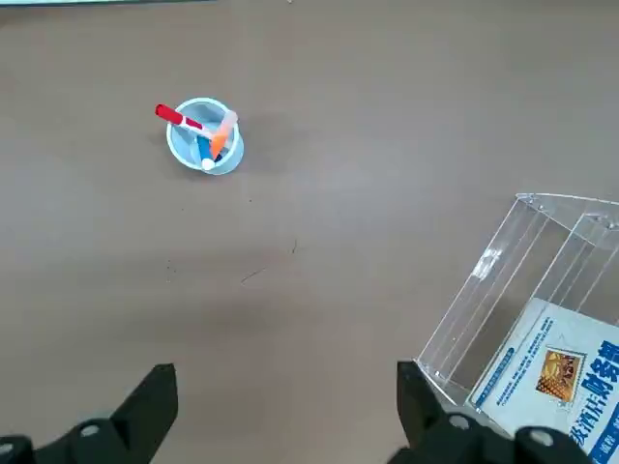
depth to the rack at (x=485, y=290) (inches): 23.4
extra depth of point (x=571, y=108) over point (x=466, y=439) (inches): 19.6
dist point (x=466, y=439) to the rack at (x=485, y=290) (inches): 22.1
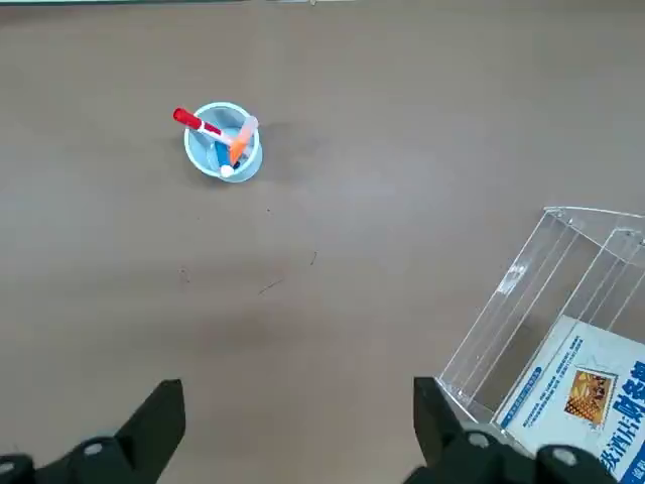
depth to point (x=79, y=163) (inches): 22.1
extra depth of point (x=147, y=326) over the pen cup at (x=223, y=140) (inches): 3.2
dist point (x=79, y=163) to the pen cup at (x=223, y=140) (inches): 9.3
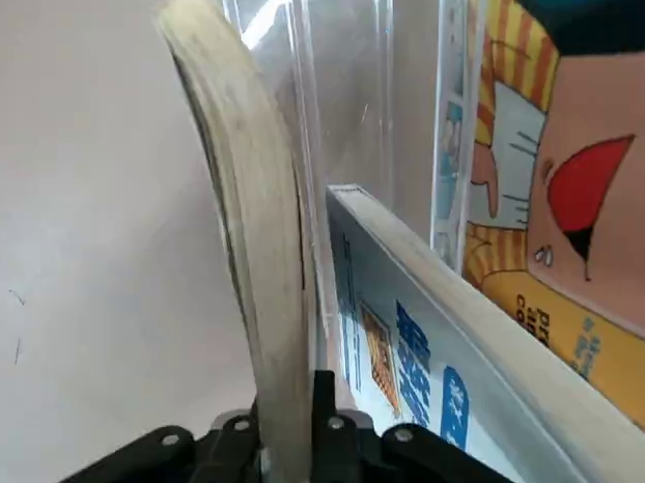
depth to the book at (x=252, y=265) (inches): 3.8
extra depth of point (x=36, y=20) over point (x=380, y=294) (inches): 3.4
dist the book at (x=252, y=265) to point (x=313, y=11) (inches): 10.0
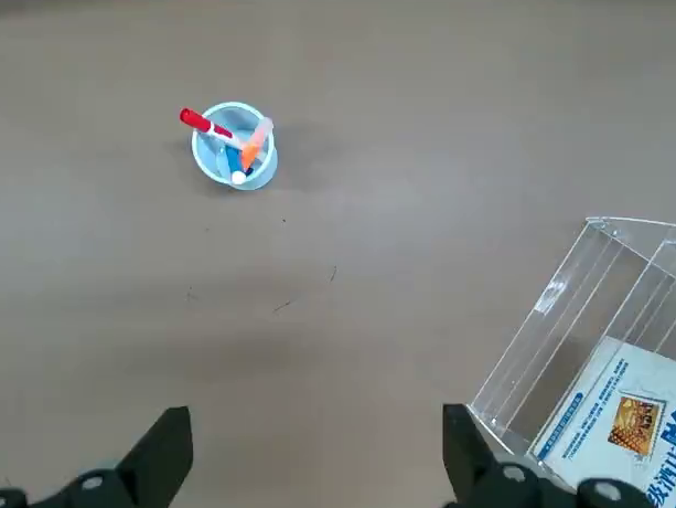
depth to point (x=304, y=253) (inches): 22.8
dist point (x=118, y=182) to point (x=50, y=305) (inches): 7.4
